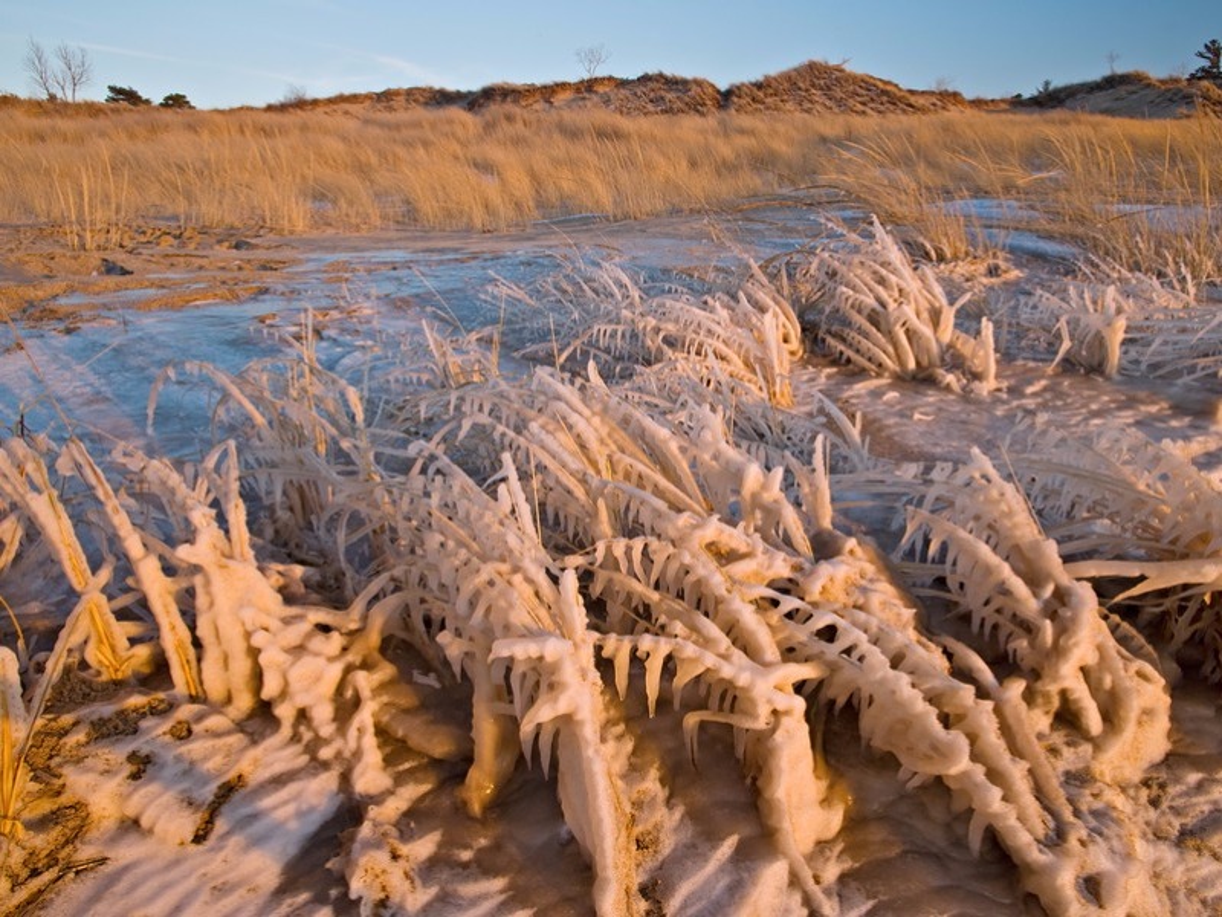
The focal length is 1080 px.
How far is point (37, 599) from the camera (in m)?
1.319
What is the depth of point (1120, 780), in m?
1.107
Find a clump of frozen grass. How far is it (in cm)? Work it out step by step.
Pixel: (1039, 616)
Opposite edges: (938, 482), (1152, 763)
Size in pixels = sqrt((1152 - 938)^2 + (763 - 482)^2) = 353 px
True size ≈ 38.0 cm
Depth = focal length * true size / size in pixels = 1080 * 38.0 / 353 = 116.3 cm
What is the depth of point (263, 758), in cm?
108.7
